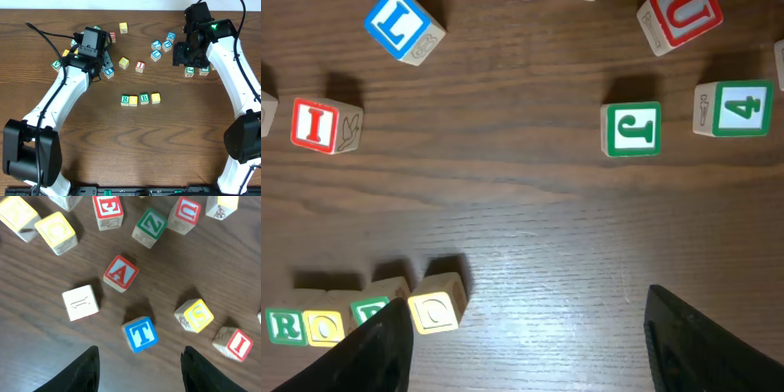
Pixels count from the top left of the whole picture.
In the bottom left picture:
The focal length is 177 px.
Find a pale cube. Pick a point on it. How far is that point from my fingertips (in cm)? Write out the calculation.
Where the fingertips would meet: at (138, 356), depth ≈ 9.5 cm
Pale cube: at (80, 302), depth ≈ 17.9 cm
Ahead = object depth - fingertip depth = 17.9 - 9.5 = 8.4 cm
Right of the fingertips ≈ -5.9 cm
Down from the fingertips ≈ -2.5 cm
Distance = √(ahead² + right² + down²) = √(8.4² + (-5.9)² + (-2.5)²) = 10.6 cm
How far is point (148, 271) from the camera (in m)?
0.23
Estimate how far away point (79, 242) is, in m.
0.21
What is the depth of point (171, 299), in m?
0.23
